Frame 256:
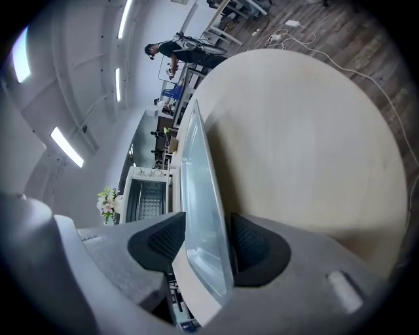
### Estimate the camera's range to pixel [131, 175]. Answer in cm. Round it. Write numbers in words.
fifty centimetres

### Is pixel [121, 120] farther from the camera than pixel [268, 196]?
yes

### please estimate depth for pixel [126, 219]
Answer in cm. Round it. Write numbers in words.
thirty-nine centimetres

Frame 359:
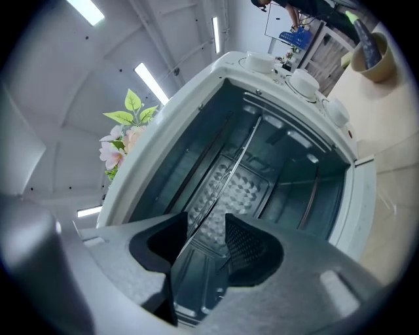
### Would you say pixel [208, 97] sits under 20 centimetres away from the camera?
yes

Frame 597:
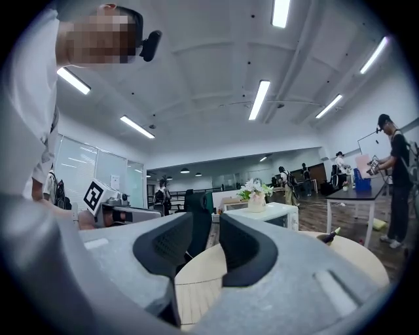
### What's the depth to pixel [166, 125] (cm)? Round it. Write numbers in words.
three hundred sixty-two centimetres

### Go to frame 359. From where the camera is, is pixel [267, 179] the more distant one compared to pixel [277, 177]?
yes

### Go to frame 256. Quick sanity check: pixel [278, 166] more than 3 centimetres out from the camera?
yes

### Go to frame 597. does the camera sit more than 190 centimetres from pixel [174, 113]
yes

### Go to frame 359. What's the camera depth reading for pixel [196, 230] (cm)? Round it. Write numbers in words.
twenty-eight centimetres

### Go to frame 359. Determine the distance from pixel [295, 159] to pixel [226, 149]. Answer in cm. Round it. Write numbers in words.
nineteen centimetres

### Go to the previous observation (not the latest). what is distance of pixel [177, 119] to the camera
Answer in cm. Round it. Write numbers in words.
eight centimetres

